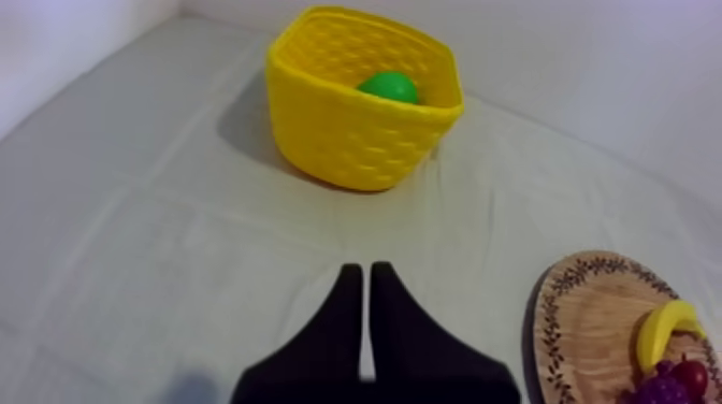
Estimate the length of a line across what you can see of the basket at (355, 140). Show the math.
Real span ~ 18.3 cm
Opposite edges: (266, 74), (450, 128)
Span in the image = sqrt((450 - 266)**2 + (128 - 74)**2) = 192 px
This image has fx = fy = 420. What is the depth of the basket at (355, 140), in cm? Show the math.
Depth = focal length * real span / span in the image = 420 * 18.3 / 192 = 40.0 cm
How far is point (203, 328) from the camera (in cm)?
28.7
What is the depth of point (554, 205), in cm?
52.7
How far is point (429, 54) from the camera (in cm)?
50.4
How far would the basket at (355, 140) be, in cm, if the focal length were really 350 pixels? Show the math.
Depth = focal length * real span / span in the image = 350 * 18.3 / 192 = 33.4 cm
